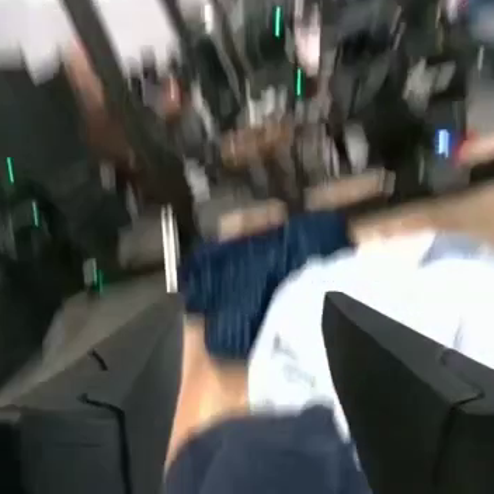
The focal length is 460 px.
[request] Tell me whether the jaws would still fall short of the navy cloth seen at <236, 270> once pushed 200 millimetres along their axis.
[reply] yes
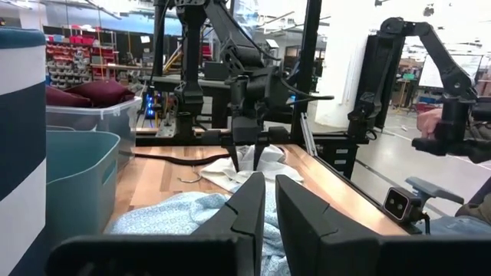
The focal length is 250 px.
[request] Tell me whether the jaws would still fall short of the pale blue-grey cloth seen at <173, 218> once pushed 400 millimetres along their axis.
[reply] no
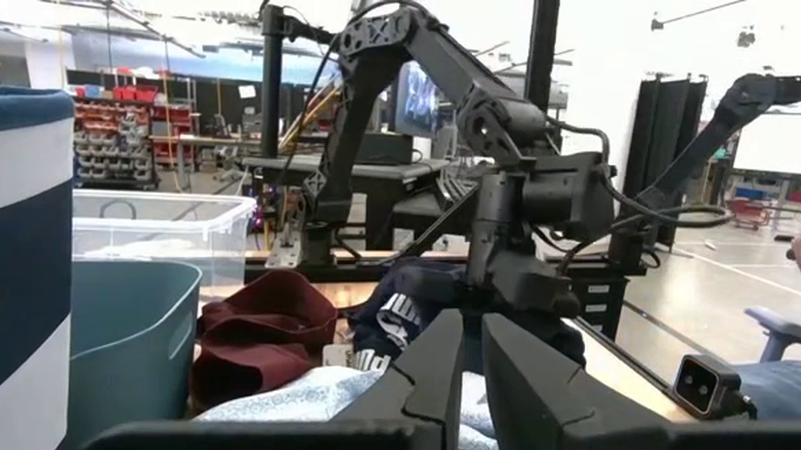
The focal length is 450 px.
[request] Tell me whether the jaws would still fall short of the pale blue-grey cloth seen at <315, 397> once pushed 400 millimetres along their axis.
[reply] no
